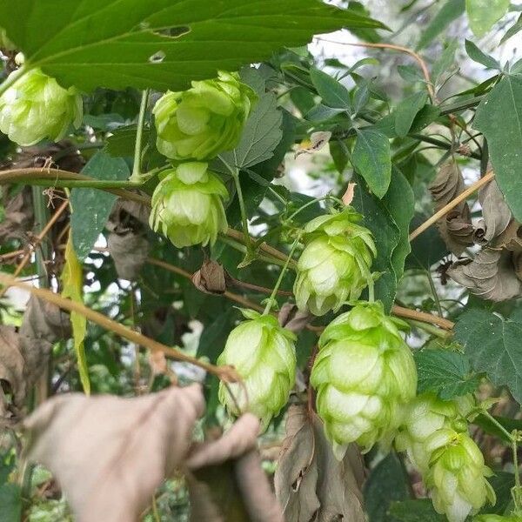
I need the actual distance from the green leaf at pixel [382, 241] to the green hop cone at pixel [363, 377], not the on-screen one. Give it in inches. 3.1 in.
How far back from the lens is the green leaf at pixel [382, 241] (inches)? 14.0 in.
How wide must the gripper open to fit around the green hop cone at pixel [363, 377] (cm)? 2.8 cm.
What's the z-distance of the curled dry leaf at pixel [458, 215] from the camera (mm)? 400 mm.
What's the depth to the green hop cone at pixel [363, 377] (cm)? 28.7 cm.
